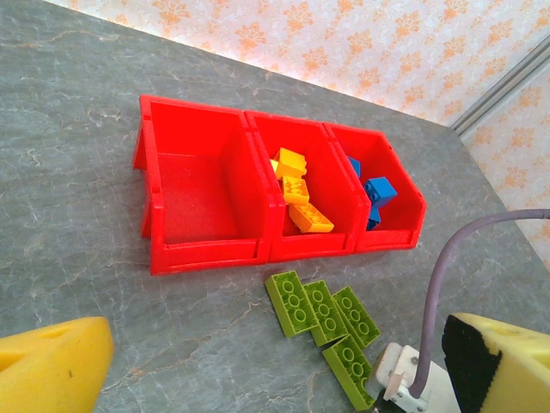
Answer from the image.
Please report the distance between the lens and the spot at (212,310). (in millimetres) 334 millimetres.
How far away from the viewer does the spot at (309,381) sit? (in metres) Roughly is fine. Close to 0.33 metres.
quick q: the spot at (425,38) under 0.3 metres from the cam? nope
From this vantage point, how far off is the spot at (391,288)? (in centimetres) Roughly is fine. About 46 centimetres from the camera.
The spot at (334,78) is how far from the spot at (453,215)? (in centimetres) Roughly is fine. About 37 centimetres, straight-line.
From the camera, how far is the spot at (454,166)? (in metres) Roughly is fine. It's 0.76 metres away.
